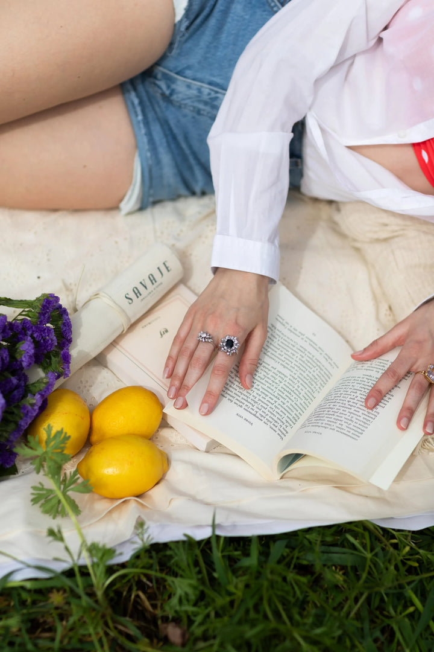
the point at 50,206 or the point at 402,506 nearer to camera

the point at 402,506

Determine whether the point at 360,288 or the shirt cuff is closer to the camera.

the shirt cuff

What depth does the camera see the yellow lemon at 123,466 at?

approximately 82.1 cm

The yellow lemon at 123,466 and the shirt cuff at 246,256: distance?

approximately 29.4 cm

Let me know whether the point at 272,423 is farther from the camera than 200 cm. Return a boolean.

false

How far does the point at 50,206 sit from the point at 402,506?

approximately 61.9 cm

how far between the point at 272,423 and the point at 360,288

approximately 29.4 cm

